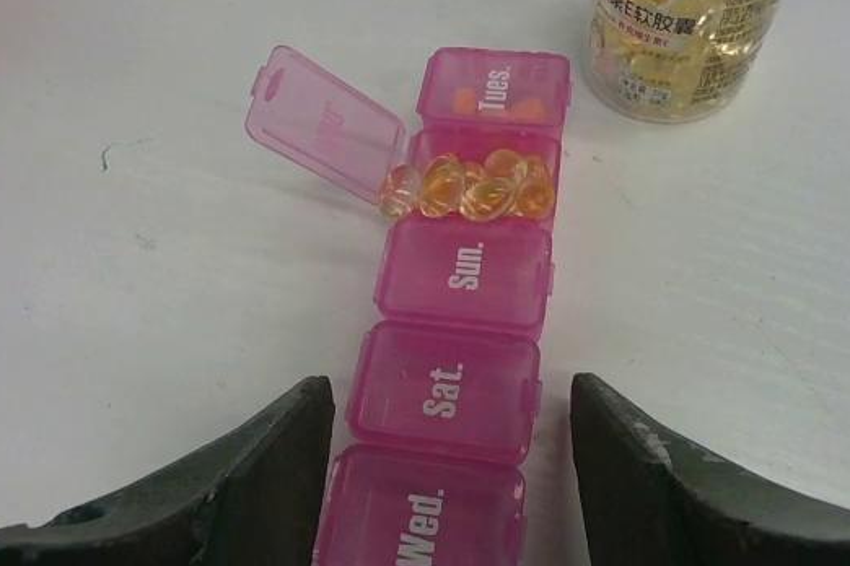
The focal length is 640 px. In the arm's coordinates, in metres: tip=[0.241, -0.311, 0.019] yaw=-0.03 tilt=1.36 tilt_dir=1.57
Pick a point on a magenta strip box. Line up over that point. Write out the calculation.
Magenta strip box: pixel (446, 391)
Going straight down, the gripper lands at: (449, 388)
Gap right in the image ≈ 0.001 m
Gap up in the image ≈ -0.005 m
Image right, in the arm's axes = (cos(yaw), sin(yaw)) = (cos(-0.03), sin(-0.03)) = (1.000, -0.030)
Image up, in the arm's axes = (-sin(yaw), cos(yaw)) = (0.030, 1.000)
Move = gap right × image right + gap up × image up = 0.001 × (1.000, -0.030) + (-0.005) × (0.030, 1.000) = (0.001, -0.005) m
Goal = tip + move = (0.241, -0.311) + (0.001, -0.005) = (0.242, -0.316) m
Distance to move = √(0.001² + (-0.005)²) = 0.005 m
Lined up before moving (within 0.02 m)? 0.005 < 0.02, so yes
